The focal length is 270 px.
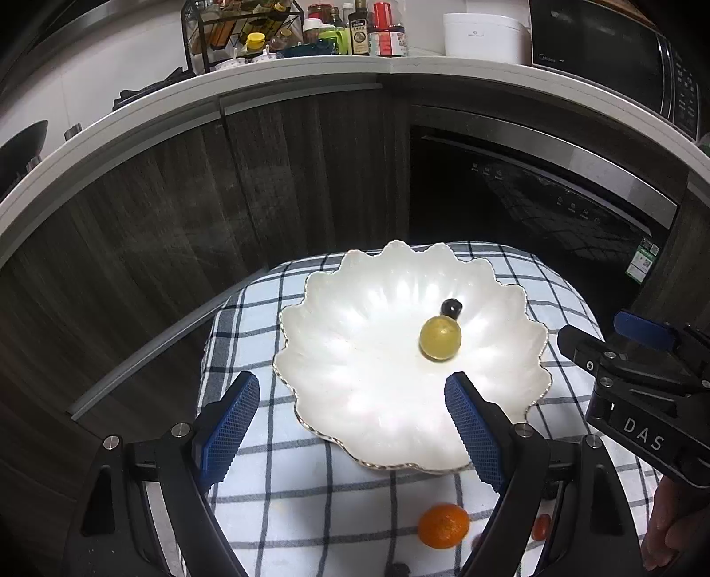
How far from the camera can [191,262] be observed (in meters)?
0.41

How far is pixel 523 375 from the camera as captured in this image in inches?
9.28

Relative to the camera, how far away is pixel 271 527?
18.3 centimetres

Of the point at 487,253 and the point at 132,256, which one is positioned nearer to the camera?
the point at 132,256

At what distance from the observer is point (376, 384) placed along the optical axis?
288mm

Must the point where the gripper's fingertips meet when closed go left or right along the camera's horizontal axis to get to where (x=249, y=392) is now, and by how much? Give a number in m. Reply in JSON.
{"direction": "left", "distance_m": 0.041}

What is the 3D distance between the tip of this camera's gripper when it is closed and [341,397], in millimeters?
157

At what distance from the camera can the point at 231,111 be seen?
317mm

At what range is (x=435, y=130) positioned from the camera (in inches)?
19.14

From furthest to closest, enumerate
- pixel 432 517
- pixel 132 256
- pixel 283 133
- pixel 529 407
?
pixel 283 133
pixel 132 256
pixel 529 407
pixel 432 517

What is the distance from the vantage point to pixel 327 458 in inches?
9.31

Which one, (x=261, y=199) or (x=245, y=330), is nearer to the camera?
(x=245, y=330)

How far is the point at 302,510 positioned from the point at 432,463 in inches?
5.09

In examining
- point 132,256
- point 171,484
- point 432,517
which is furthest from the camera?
point 132,256

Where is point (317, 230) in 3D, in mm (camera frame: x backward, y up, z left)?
(-577, 157, 75)

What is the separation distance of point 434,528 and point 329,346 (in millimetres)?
226

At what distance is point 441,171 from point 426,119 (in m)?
0.12

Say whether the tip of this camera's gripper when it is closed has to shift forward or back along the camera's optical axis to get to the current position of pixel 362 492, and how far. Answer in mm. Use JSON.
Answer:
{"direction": "forward", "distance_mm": 80}

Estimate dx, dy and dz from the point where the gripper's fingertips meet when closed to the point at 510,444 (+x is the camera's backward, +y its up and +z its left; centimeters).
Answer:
(6.7, -0.8, -4.8)

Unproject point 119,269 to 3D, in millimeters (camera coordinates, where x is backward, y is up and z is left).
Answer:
(-316, 53, 371)

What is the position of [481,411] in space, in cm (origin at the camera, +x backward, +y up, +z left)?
(-8.0, -3.7, -4.4)

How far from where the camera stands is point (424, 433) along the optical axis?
0.24 metres

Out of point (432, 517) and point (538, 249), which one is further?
point (538, 249)

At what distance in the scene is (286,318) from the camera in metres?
0.29

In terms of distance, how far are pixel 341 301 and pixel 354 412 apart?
0.458 feet

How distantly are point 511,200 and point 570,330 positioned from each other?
445 mm

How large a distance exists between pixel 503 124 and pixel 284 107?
15.53 inches
